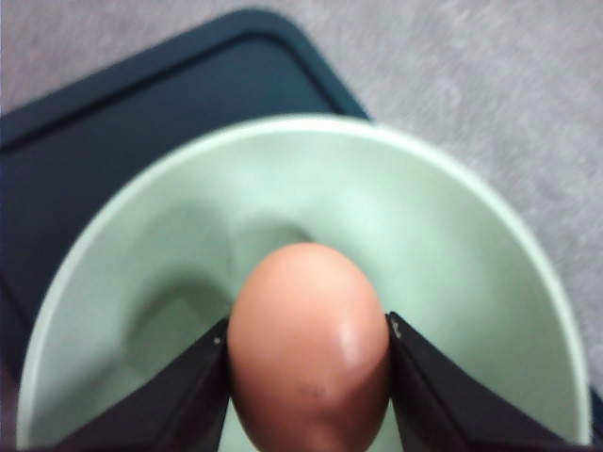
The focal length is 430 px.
1. Does the point at (416, 282) or the brown egg located at (309, 345) sit farther from the camera?
[A] the point at (416, 282)
[B] the brown egg located at (309, 345)
[A]
2. Depth-wise, which is further back, the point at (203, 109) or the point at (279, 319)?
[A] the point at (279, 319)
[B] the point at (203, 109)
[B]
3. How far from the point at (203, 109) is the brown egg located at (309, 345)?
[A] 74 millimetres
[B] 125 millimetres
[C] 211 millimetres
[B]
4. How much further from the lens than the point at (14, 167) is the point at (498, 42)?
[A] 37 millimetres
[B] 70 millimetres
[B]
5. What's the distance to the point at (130, 385) from the camera position?
[A] 131 millimetres
[B] 63 millimetres
[A]
6. How much distance separates the camera from the point at (342, 190)?
[A] 51 millimetres
[B] 86 millimetres
[C] 144 millimetres
[C]
